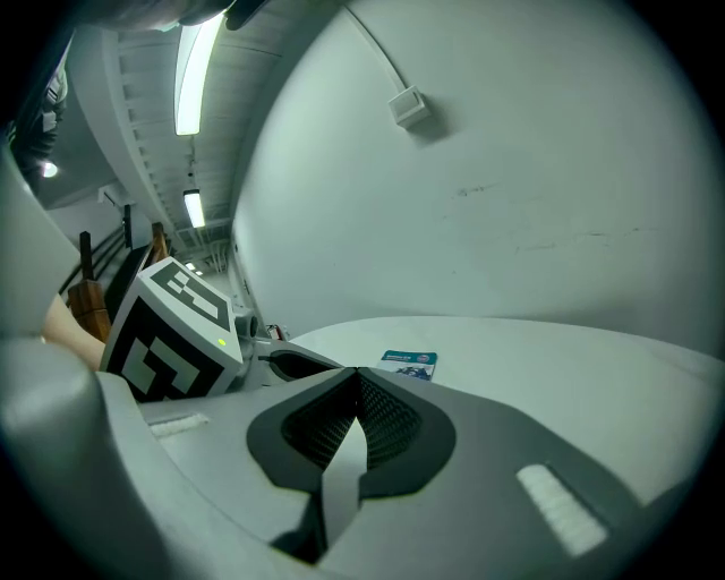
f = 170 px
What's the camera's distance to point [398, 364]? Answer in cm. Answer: 31.4
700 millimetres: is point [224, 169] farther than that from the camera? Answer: Yes.
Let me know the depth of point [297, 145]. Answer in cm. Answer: 68.3
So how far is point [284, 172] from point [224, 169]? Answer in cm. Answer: 172.2
